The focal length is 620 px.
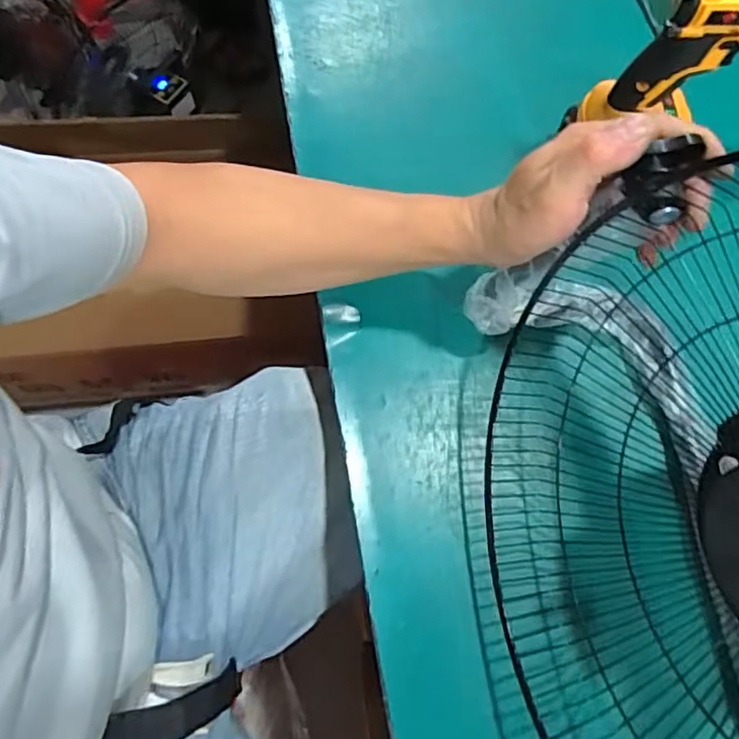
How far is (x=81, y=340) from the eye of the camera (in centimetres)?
87.4

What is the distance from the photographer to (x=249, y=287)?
1.419 ft

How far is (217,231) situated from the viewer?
39.8 cm

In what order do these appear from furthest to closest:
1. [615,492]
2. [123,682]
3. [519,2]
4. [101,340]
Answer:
[101,340]
[519,2]
[123,682]
[615,492]

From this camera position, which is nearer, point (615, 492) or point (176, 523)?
point (615, 492)

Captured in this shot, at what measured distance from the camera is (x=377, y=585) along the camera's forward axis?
463 millimetres

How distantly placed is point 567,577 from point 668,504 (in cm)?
8.3

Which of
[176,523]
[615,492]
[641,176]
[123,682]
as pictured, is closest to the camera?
[641,176]

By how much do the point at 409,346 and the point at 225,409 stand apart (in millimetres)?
176

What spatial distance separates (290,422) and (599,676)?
0.282 metres

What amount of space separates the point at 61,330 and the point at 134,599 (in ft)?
1.591

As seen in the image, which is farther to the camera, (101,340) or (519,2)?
(101,340)

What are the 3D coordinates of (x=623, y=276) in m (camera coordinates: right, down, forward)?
(0.157, -0.058, 0.365)

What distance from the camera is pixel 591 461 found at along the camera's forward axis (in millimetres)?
409

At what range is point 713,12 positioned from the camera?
1.057 ft

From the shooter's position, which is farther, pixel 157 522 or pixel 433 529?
pixel 157 522

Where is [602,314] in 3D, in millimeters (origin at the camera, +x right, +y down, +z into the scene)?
(149, -37, 383)

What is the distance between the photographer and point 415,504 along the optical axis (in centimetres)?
47.6

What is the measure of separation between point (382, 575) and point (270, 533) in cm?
12.4

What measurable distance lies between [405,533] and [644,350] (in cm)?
21.3

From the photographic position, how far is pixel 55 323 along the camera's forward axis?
0.842m

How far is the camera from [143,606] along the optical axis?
0.494 m

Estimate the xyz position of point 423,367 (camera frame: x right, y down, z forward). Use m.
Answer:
(0.045, -0.006, 0.493)
